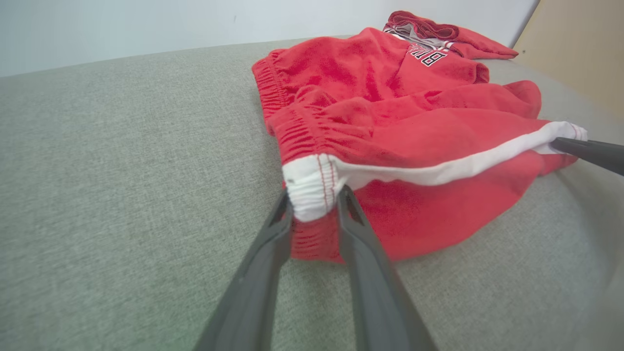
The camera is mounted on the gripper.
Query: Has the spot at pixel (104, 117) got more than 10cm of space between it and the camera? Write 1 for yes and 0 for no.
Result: 1
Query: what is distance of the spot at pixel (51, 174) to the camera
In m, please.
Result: 0.137m
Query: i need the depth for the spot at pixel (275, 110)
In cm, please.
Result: 17.1cm
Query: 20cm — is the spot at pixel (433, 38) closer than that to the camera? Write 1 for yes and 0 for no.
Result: 0
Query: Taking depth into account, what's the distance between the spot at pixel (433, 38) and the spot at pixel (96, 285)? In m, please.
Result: 0.518m
